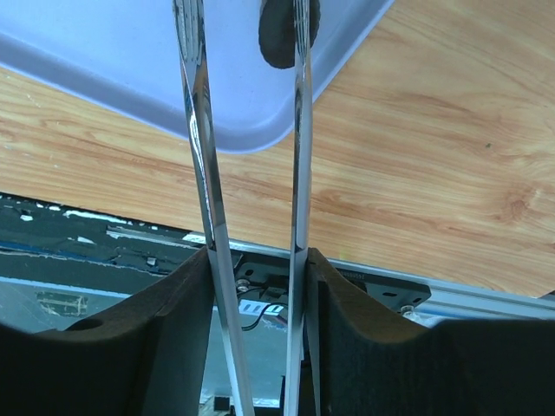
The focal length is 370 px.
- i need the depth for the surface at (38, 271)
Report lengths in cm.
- About 32.8cm
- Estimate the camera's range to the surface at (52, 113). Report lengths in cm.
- About 20.4cm
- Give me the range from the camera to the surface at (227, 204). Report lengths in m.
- About 0.268m
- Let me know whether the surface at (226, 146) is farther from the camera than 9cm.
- Yes
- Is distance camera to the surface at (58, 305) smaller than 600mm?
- Yes
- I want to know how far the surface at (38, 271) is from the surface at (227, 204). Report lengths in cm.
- About 19.6cm
